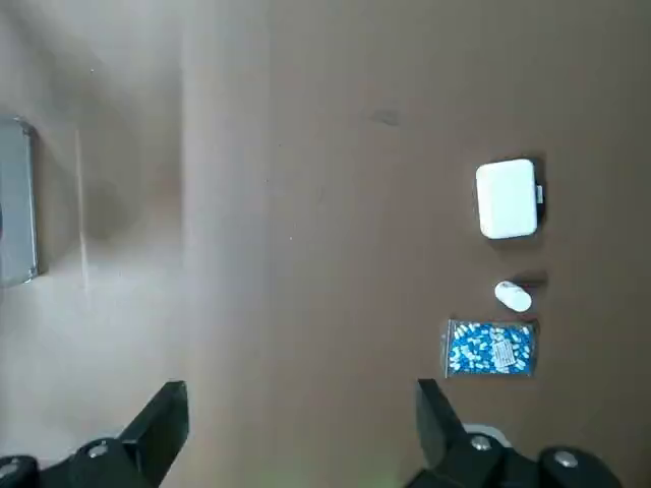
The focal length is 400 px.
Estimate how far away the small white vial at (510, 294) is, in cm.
58.5
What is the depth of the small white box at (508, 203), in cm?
56.4
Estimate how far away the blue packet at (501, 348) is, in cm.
63.0
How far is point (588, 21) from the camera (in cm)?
54.7
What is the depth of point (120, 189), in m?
0.606
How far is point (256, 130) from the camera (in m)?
0.585
